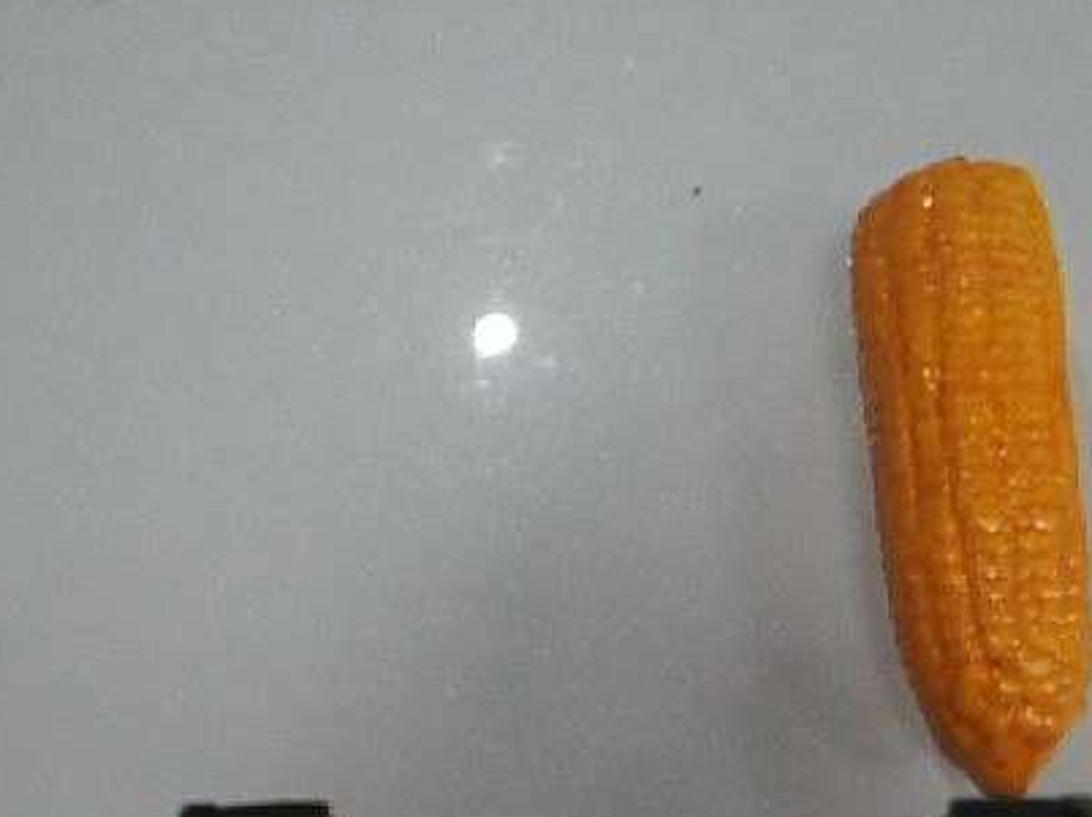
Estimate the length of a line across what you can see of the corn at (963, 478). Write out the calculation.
Actual size ≈ 3.9 cm
Endpoints: (875, 487), (1078, 467)
Size in the image = √((1078 − 875)² + (487 − 467)²) = 204 px
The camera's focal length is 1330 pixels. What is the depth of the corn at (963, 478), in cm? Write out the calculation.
Depth = focal length × actual size / size in the image = 1330 × 3.9 / 204 = 25.4 cm
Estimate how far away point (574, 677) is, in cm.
30.1
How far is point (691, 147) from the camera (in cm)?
34.6
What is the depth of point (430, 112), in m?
0.36
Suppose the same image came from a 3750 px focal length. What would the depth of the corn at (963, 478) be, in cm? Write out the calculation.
Depth = focal length × actual size / size in the image = 3750 × 3.9 / 204 = 71.7 cm
